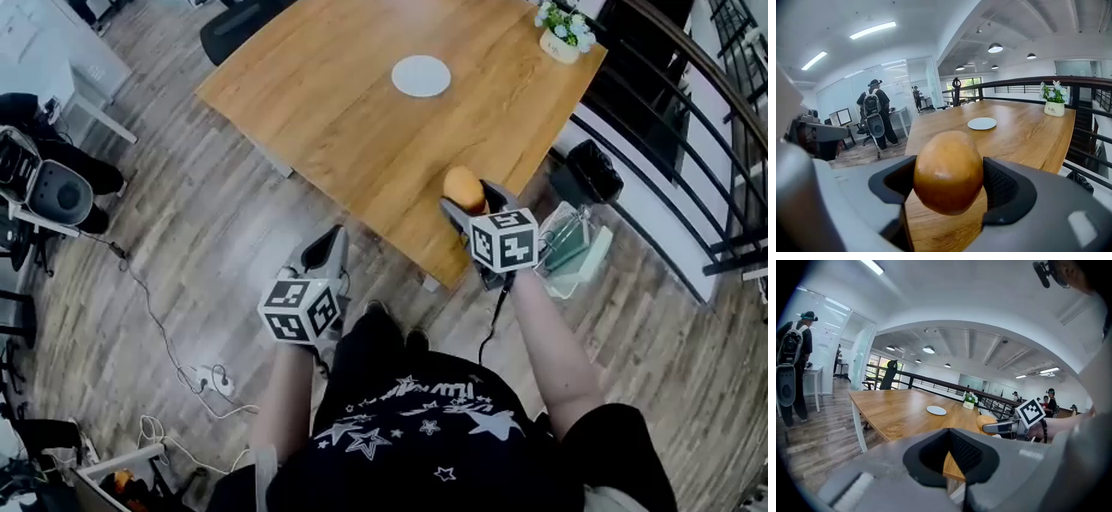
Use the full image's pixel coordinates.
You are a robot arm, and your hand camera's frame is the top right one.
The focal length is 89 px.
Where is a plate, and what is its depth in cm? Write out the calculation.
Position in the image: (982, 123)
Opposite edges: (967, 123), (996, 123)
Apparent size = 996 - 967 = 29 px
Real size ~ 15.4 cm
Distance from the camera = focal length * real size / apparent size = 89 * 15.4 / 29 = 47.3 cm
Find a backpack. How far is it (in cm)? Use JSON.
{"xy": [874, 114], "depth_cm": 141.3}
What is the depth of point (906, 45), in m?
2.543
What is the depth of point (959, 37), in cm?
163.4
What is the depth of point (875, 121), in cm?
142.8
